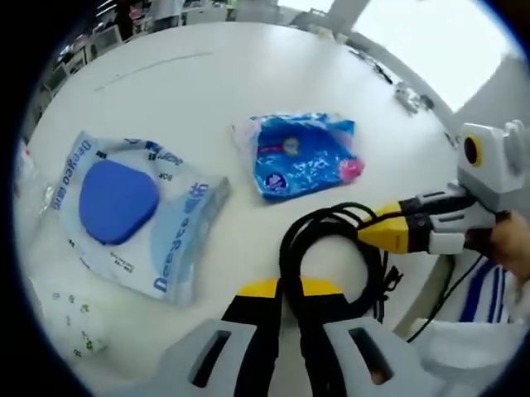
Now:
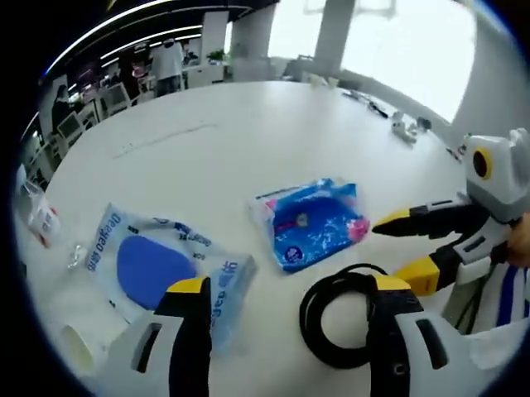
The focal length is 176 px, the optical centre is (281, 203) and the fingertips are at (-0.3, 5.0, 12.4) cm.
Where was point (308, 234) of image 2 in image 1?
[295, 163]
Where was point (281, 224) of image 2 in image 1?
[267, 146]
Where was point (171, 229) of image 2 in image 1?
[141, 149]
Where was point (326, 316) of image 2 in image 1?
[308, 258]
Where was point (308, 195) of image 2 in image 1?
[301, 120]
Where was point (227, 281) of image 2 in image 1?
[193, 206]
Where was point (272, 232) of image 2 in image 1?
[254, 153]
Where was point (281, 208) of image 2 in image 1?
[268, 126]
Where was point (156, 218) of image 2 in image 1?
[127, 139]
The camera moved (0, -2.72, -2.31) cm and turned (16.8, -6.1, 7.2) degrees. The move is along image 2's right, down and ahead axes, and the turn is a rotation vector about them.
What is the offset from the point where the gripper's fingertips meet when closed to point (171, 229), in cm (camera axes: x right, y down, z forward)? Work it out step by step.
In image 1: (141, 149)
Lens distortion: too large to triangulate
Depth: about 17.6 cm
Right of the camera: about -13.0 cm
Down from the camera: about 3.1 cm
From the fingertips = (right, down, depth) - fingertips = (-13.0, 3.1, 17.6) - (-0.3, 5.0, 12.4) = (-12.7, -1.9, 5.2) cm
Between the fingers? no
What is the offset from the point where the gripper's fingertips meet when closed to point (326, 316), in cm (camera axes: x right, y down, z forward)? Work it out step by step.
In image 1: (308, 258)
Lens distortion: too large to triangulate
Depth: about 14.2 cm
Right of the camera: about 4.4 cm
Down from the camera: about 11.0 cm
From the fingertips = (right, down, depth) - fingertips = (4.4, 11.0, 14.2) - (-0.3, 5.0, 12.4) = (4.7, 6.0, 1.8) cm
Between the fingers? no
